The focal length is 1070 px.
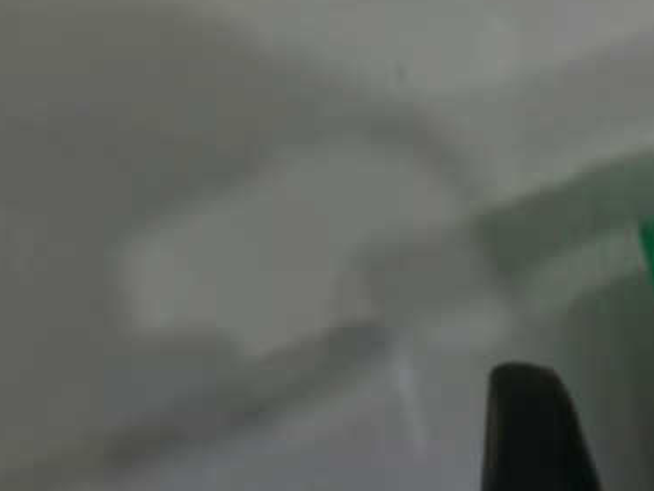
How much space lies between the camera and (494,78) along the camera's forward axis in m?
0.168

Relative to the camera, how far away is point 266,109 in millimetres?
152

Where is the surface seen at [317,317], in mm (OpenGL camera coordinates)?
(-1, -10, -154)

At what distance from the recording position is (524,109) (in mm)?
171

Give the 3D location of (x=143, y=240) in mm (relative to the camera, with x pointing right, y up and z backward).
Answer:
(-25, 1, -146)

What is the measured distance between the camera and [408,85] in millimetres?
162

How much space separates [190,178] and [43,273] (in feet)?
0.076

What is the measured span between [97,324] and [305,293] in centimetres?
2.9

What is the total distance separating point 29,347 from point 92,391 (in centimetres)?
1.0

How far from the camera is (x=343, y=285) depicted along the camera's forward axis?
0.159 meters

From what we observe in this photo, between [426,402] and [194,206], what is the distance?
4.7cm

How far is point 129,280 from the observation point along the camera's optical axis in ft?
0.477

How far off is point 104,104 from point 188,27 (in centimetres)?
1.6

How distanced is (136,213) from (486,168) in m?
0.056

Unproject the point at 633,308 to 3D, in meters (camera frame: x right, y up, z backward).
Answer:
(0.051, -0.010, -0.180)

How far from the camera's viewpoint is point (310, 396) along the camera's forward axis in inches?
6.18

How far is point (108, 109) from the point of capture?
0.469 ft

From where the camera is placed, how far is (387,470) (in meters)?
0.162
